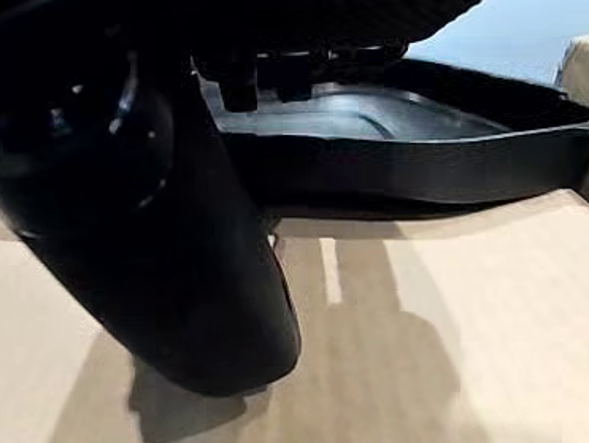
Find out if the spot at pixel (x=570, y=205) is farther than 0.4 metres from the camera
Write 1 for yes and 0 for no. 0
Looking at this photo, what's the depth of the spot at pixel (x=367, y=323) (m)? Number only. 0.131
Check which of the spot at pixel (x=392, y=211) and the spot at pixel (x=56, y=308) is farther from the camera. spot at pixel (x=392, y=211)
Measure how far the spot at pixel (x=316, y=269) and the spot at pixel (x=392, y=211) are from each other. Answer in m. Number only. 0.040
